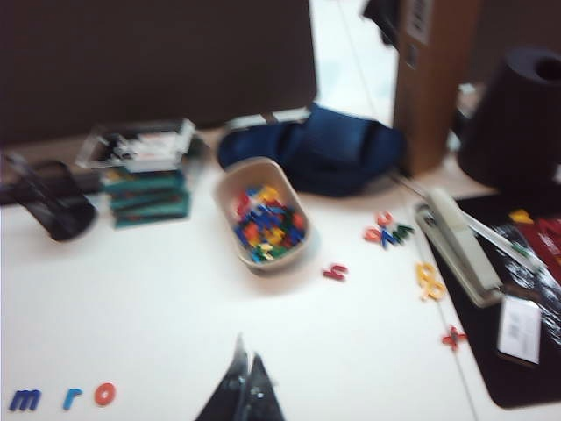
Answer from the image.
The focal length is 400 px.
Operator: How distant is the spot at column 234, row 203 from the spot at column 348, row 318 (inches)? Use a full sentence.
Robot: The distance of the spot at column 348, row 318 from the spot at column 234, row 203 is about 10.3 in.
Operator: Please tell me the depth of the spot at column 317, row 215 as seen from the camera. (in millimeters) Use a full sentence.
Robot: The estimated depth of the spot at column 317, row 215 from the camera is 625 mm.
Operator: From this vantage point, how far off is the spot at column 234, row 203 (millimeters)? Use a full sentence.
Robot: The spot at column 234, row 203 is at a depth of 647 mm.
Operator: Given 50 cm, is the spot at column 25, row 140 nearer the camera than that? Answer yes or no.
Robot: no
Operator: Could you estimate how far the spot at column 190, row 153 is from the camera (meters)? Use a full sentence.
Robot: The spot at column 190, row 153 has a depth from the camera of 0.732 m.
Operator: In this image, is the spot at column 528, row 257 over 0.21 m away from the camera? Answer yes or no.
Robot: yes
